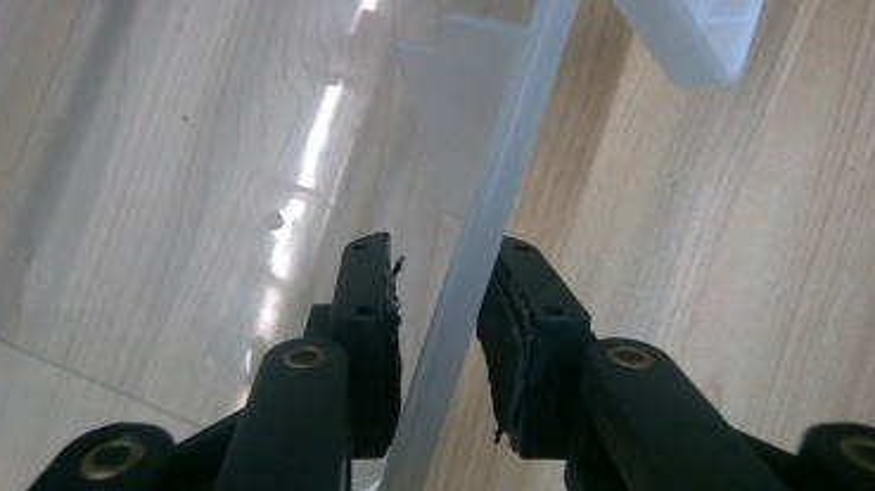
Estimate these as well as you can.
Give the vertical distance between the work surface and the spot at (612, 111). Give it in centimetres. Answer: 0 cm
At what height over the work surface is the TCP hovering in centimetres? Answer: 5 cm
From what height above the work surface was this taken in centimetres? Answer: 16 cm
